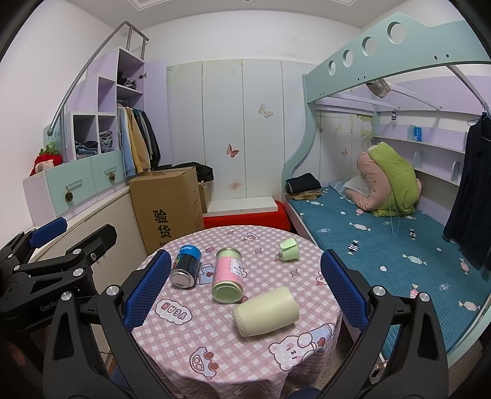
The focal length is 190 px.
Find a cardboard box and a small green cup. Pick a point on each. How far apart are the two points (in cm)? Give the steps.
Cardboard box: pixel (167, 209), depth ≈ 121.7 cm
Small green cup: pixel (289, 250), depth ≈ 48.1 cm
Difference across the image ≈ 65.5 cm
Depth difference = 121.7 - 48.1 = 73.6 cm
Total distance = √(difference across the image² + depth difference²) = √(65.5² + 73.6²) = 98.5 cm
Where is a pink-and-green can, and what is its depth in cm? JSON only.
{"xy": [229, 275], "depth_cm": 37.4}
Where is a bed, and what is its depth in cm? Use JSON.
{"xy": [399, 245], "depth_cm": 85.4}
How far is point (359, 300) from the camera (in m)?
0.063
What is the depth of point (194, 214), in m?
1.321
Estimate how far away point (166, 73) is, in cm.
151.1
